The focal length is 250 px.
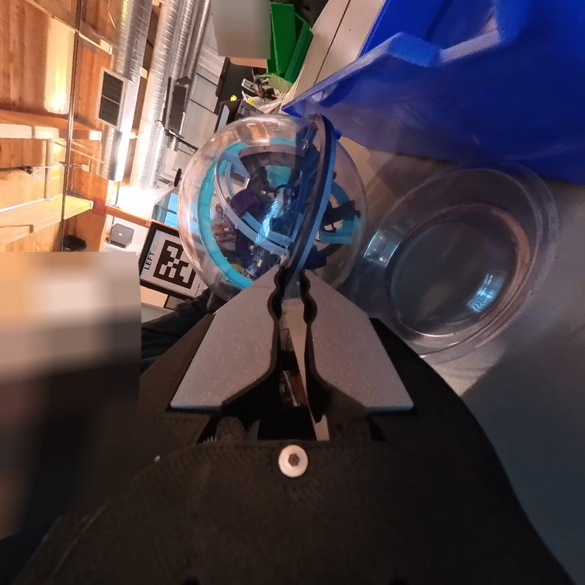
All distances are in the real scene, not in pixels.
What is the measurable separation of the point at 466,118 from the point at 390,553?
0.12 meters

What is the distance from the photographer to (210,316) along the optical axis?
0.10 meters

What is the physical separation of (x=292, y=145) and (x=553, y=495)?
0.614ft

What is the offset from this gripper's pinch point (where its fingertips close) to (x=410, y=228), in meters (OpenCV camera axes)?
(0.086, -0.032, 0.025)

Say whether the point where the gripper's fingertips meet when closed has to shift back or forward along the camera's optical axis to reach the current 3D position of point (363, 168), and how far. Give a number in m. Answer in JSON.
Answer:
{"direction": "forward", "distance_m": 0.120}

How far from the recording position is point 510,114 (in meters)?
0.07

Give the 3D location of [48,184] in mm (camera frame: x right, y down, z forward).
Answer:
(-3901, -1730, 3931)

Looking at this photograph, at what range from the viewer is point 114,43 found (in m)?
3.38

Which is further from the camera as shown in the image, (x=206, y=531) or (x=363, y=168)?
(x=363, y=168)

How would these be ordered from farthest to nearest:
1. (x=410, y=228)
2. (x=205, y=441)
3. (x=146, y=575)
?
(x=410, y=228), (x=205, y=441), (x=146, y=575)

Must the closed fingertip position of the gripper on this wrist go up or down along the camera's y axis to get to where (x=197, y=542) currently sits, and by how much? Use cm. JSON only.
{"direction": "down", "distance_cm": 5.5}

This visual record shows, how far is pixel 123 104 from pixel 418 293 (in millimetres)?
5079

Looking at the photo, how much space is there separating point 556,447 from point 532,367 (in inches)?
1.06

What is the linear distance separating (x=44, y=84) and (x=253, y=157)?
527.1 centimetres

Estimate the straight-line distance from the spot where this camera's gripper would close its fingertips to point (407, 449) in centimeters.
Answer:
11.2

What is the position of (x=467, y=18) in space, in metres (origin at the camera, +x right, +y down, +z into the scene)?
(0.137, -0.215, 0.193)

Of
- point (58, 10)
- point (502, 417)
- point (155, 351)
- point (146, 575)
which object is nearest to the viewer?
point (146, 575)

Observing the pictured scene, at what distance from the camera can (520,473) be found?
0.295 feet

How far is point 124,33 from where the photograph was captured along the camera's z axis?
10.862 ft

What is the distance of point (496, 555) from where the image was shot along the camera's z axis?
39mm

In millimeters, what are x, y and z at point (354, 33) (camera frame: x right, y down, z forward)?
(119, -500, 473)

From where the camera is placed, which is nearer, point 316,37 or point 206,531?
point 206,531

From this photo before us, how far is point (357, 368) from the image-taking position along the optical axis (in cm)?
7.5

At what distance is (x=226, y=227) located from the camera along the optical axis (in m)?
0.15

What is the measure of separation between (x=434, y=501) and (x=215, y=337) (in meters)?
0.07

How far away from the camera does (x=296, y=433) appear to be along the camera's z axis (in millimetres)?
364
